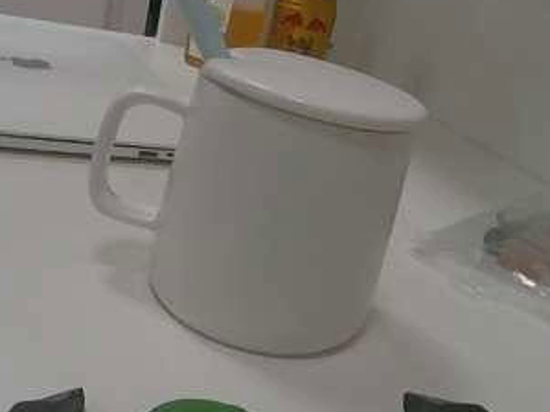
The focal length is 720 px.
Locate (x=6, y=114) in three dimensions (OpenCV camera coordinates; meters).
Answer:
(-0.158, -0.053, 0.412)

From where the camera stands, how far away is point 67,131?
411 millimetres

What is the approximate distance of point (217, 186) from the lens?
0.255m

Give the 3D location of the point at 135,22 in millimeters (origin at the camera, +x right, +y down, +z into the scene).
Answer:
(-432, -560, 2208)

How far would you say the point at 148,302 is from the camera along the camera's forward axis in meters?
0.274

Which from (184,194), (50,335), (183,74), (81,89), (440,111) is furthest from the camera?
(440,111)

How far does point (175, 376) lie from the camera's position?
23.4 cm

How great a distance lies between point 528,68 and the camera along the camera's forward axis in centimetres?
64.1

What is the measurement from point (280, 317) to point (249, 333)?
0.013 meters

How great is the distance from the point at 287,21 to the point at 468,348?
53.2cm

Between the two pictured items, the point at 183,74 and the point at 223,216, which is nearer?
the point at 223,216

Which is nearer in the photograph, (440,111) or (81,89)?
(81,89)

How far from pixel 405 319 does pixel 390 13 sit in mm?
588

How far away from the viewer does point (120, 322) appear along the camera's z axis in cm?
25.5

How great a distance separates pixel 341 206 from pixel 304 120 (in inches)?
1.34

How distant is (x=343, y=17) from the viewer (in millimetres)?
874

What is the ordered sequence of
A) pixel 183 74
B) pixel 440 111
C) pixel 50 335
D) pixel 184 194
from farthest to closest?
1. pixel 440 111
2. pixel 183 74
3. pixel 184 194
4. pixel 50 335

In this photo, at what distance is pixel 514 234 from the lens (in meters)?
0.414

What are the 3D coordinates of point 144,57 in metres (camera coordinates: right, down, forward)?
(-0.114, -0.128, 0.626)

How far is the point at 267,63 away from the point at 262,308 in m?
0.090

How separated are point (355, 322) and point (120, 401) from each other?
0.102 metres

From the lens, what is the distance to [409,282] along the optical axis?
34.4 cm

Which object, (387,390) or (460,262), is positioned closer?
(387,390)
